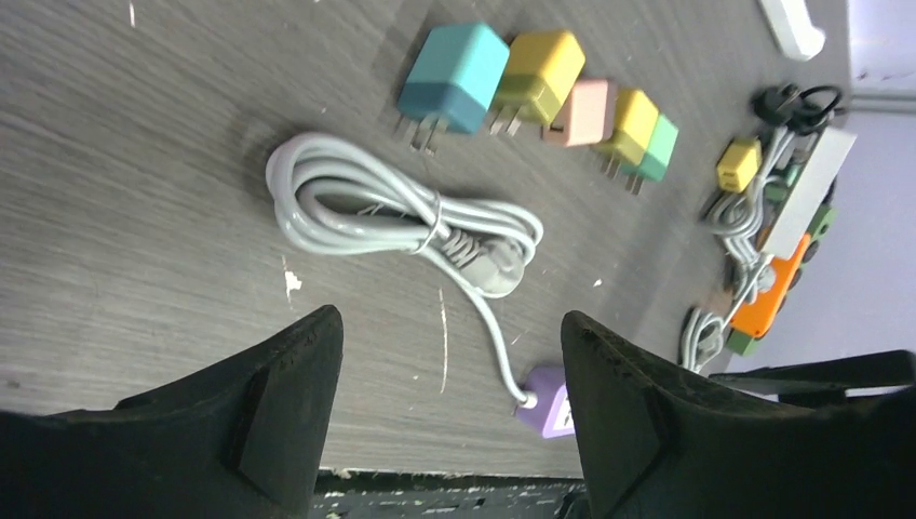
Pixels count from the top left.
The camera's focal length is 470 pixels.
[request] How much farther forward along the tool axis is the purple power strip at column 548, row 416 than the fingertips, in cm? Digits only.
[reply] 6.2
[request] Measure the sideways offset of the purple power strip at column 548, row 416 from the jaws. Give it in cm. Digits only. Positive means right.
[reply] 7.4
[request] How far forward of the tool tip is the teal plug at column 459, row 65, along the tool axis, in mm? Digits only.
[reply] 117
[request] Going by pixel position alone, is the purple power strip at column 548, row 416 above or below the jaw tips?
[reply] Below
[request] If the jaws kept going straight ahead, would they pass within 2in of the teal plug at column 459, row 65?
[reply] Yes
